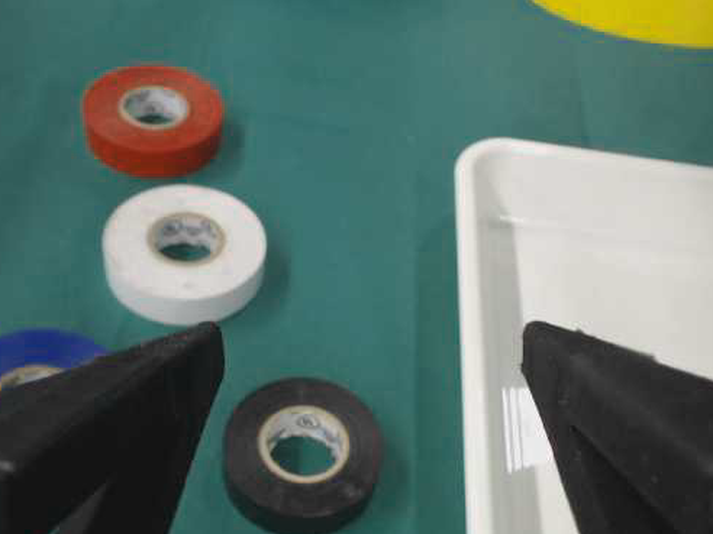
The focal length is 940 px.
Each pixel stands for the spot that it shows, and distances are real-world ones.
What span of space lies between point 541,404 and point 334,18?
20.29 inches

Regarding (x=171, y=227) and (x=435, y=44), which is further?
(x=435, y=44)

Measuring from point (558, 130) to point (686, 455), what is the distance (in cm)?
50.7

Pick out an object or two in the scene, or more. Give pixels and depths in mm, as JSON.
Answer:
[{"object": "blue tape", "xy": [12, 361], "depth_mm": 385}]

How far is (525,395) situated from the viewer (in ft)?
1.418

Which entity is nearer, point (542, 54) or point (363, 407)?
point (363, 407)

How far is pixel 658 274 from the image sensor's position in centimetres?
50.3

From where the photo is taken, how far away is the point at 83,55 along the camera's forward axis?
55.7cm

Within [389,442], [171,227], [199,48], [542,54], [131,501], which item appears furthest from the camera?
[542,54]

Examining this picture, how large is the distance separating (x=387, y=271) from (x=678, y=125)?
24.9 centimetres

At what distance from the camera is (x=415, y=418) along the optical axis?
414 mm

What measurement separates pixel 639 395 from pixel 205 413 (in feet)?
0.230

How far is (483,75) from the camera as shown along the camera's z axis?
0.607m

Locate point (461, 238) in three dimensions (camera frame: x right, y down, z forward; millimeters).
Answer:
(50, -14, 444)

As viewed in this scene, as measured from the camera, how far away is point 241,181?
1.655 ft

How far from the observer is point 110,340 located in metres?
0.420

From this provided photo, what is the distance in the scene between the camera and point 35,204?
47.0 cm

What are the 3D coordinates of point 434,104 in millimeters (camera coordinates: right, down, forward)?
(47, -99, 578)
